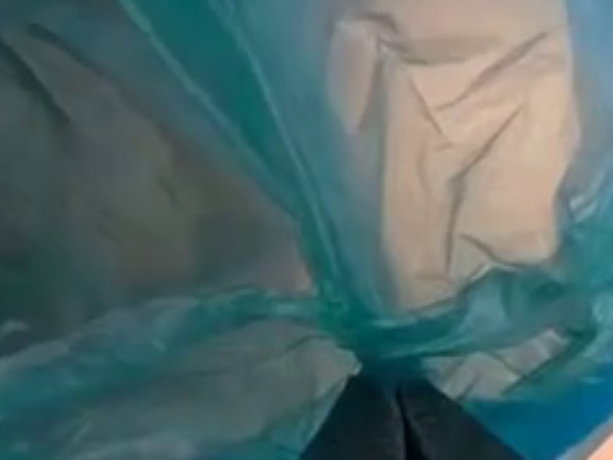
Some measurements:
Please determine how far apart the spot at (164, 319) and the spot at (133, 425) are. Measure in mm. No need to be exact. 17mm
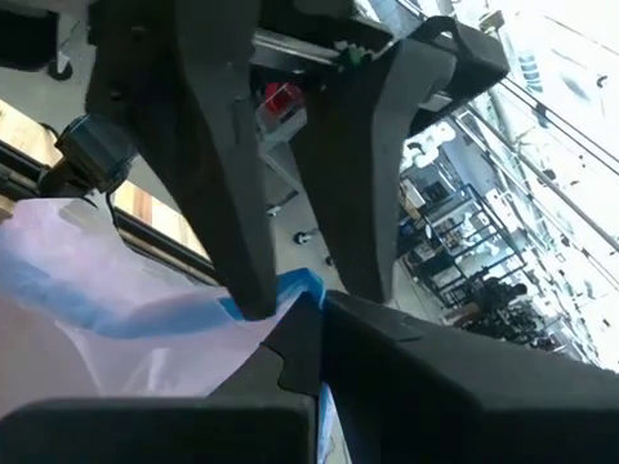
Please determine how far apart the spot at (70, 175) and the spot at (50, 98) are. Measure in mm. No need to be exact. 1881mm
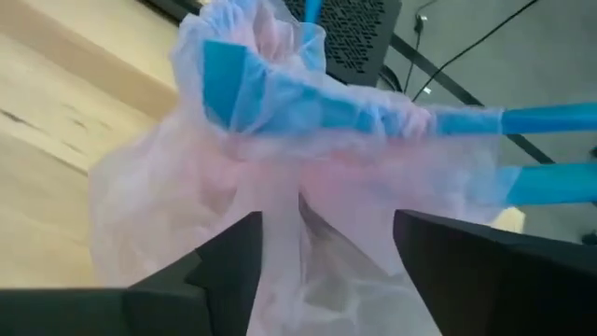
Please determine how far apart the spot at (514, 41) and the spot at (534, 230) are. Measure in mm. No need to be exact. 1081mm
